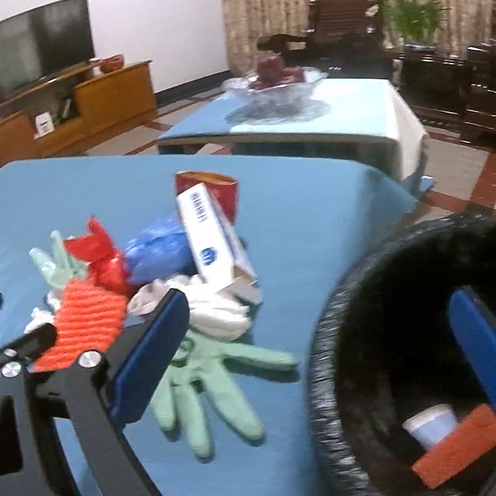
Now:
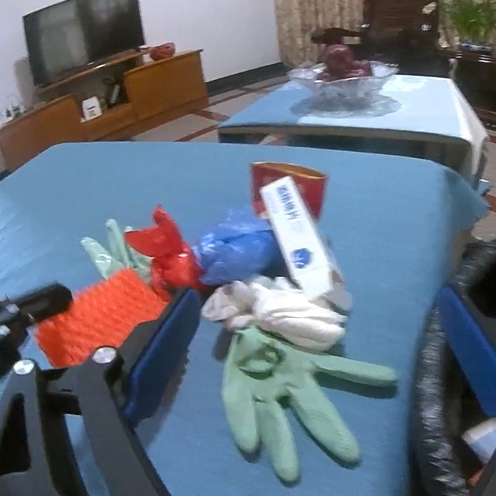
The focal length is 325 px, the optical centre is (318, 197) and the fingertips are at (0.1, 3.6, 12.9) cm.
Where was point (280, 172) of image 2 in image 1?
[195, 179]
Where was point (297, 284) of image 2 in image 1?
[205, 279]
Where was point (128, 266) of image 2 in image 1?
[71, 273]
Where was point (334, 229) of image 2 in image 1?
[251, 230]
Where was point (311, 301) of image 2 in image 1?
[217, 294]
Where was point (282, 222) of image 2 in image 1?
[193, 224]
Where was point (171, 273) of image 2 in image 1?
[104, 276]
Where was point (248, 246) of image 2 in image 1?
[165, 248]
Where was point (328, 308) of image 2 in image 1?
[234, 300]
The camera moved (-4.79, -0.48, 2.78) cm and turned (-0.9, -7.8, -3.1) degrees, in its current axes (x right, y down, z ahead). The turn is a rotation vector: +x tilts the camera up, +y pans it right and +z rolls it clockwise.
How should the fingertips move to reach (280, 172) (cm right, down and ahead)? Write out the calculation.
Same point in image 1: (195, 179)
Lens distortion: too large to triangulate
Depth ≈ 34.9 cm
Right of the camera = (x - centre x) · depth / focal length = (280 - 318) · 34.9 / 325 = -4.1 cm
Down from the camera = (y - centre y) · depth / focal length = (172 - 197) · 34.9 / 325 = -2.7 cm
Offset = (right, down, depth) - fingertips = (-4.1, -2.7, 34.9) - (0.1, 3.6, 12.9) = (-4.2, -6.3, 22.0) cm
Between the fingers? no
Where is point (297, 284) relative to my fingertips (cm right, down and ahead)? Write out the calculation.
Same point in image 1: (205, 279)
Lens distortion: too large to triangulate
Depth ≈ 24.3 cm
Right of the camera ≈ -1.6 cm
Down from the camera ≈ 6.7 cm
Offset = (right, down, depth) - fingertips = (-1.6, 6.7, 24.3) - (0.1, 3.6, 12.9) = (-1.7, 3.1, 11.4) cm
Between the fingers? no
